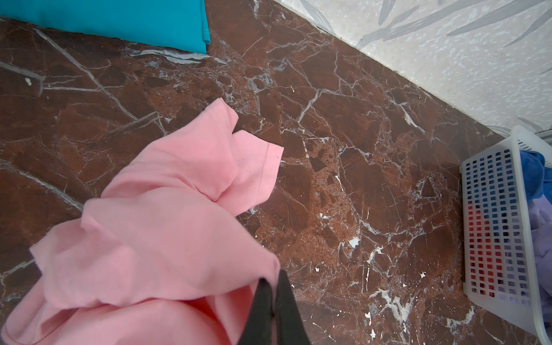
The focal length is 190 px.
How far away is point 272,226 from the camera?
26.9cm

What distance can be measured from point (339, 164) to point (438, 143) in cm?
29.3

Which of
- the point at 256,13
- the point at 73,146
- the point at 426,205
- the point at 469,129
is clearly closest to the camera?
the point at 73,146

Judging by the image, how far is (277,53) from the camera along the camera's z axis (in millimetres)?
336

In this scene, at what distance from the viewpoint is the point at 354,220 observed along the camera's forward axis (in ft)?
1.044

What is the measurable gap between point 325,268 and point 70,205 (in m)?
0.313

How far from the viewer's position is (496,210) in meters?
0.353

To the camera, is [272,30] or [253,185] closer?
[253,185]

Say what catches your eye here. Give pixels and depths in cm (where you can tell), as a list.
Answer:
- crumpled light pink t-shirt (155,227)
- folded teal t-shirt (119,18): 22.7 cm

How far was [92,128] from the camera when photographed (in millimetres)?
220

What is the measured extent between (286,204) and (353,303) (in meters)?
0.170

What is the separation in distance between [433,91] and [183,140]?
0.617 m

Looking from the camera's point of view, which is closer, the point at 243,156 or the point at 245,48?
the point at 243,156

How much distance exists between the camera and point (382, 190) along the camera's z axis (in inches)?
13.96

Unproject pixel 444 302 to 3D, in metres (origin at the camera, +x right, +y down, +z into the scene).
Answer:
(0.306, 0.221, 0.350)

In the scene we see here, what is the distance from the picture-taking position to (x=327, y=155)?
328 millimetres

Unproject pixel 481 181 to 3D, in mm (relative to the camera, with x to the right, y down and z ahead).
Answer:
(420, 19, 393)

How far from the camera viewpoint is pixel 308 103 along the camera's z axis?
33.7 cm
